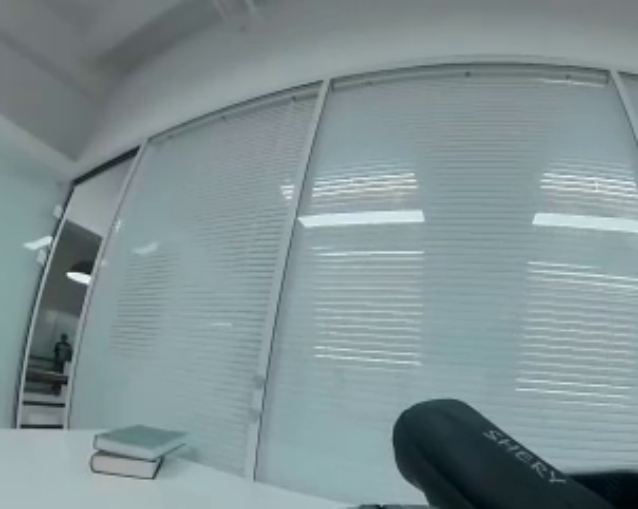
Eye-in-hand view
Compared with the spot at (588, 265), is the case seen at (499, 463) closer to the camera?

yes

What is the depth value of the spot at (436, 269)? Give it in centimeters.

82.4 centimeters

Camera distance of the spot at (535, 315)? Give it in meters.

0.663 meters

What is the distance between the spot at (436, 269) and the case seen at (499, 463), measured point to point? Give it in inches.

29.4 inches

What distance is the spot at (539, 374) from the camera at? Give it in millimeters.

594 millimeters

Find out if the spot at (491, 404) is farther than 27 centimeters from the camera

yes

